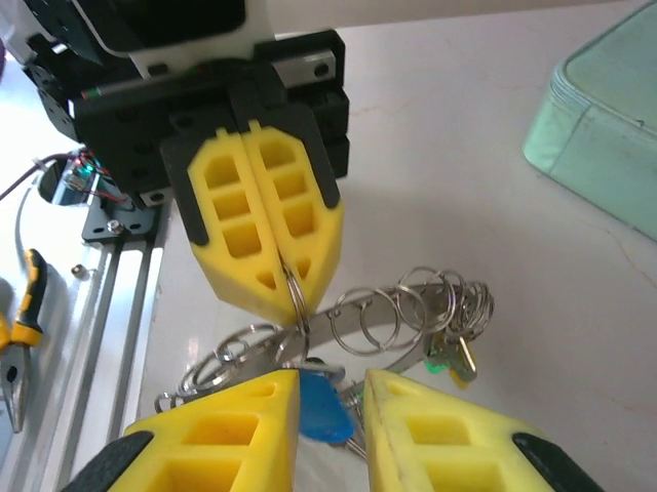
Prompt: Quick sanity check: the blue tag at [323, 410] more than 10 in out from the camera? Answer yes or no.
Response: No.

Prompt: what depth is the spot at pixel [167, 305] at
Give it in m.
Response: 0.340 m.

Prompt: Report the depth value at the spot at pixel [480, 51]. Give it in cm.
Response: 53.5 cm.

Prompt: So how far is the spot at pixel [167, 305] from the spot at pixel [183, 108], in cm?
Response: 23.7 cm.

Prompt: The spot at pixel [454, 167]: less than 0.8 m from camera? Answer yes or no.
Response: Yes.

